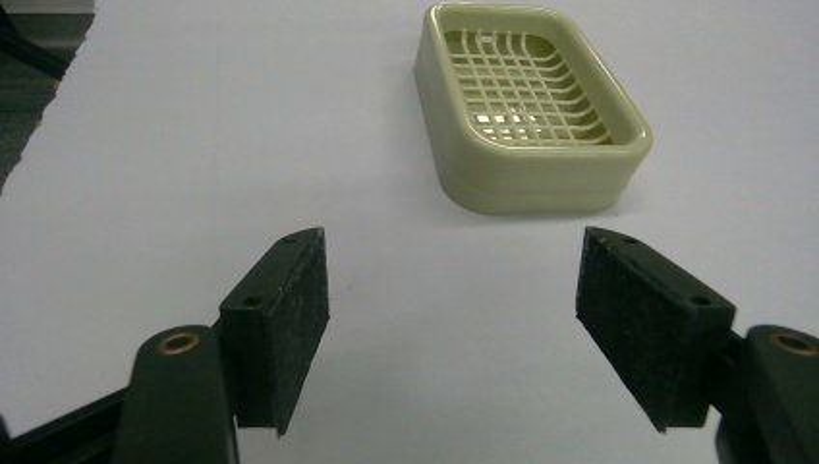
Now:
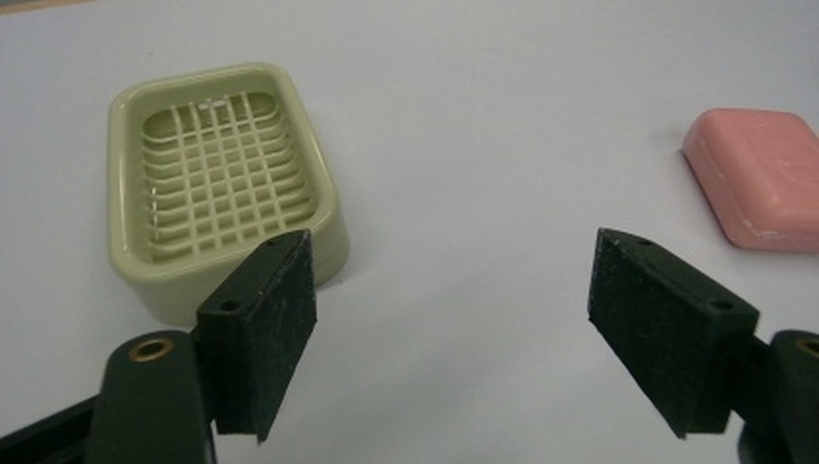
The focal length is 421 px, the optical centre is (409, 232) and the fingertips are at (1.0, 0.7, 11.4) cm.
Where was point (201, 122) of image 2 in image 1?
[484, 49]
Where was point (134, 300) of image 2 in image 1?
[434, 178]
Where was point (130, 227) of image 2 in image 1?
[466, 110]
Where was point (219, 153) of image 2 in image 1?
[507, 77]
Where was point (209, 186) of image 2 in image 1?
[504, 101]
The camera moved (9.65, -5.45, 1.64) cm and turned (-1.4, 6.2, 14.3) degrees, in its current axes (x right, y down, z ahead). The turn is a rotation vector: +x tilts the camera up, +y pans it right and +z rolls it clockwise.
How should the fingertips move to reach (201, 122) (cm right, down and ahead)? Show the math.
Match in image 1: (484, 49)
Lens distortion: small
Without the rotation = (484, 49) rotated by (1.4, -6.2, -14.3) degrees = (390, 31)
Disparity in x = 390 - 201 = 189 px
Pixels from centre = 390 - 409 = -19 px
Depth = (focal length * move right - pixels from centre * move ahead) / disparity = (421 * 9.65 - (-19) * 1.64) / 189 = (4062.65 - (-31.16)) / 189 = 4093.81 / 189 = 21.7 cm
Right of the camera = (x - centre x) * depth / focal length = (201 - 409) * 21.7 / 421 = -10.7 cm
Down from the camera = (y - centre y) * depth / focal length = (122 - 232) * 21.7 / 421 = -5.7 cm
From the fingertips = (right, down, depth) - fingertips = (-10.7, -5.7, 21.7) - (1.0, 0.7, 11.4) = (-11.7, -6.4, 10.3) cm
If I closed now, would that point be between the fingertips? no
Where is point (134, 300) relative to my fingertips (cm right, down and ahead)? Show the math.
Match in image 1: (434, 178)
Lens distortion: small
Without the rotation = (434, 178) rotated by (1.4, -6.2, -14.3) degrees = (373, 169)
Disparity in x = 373 - 134 = 239 px
Pixels from centre = 373 - 409 = -36 px
Depth = (focal length * move right - pixels from centre * move ahead) / disparity = (421 * 9.65 - (-36) * 1.64) / 239 = (4062.65 - (-59.04)) / 239 = 4121.69 / 239 = 17.2 cm
Right of the camera: about -11.4 cm
Down from the camera: about 2.8 cm
From the fingertips = (right, down, depth) - fingertips = (-11.4, 2.8, 17.2) - (1.0, 0.7, 11.4) = (-12.4, 2.1, 5.8) cm
If I closed now, would that point be between the fingertips? no
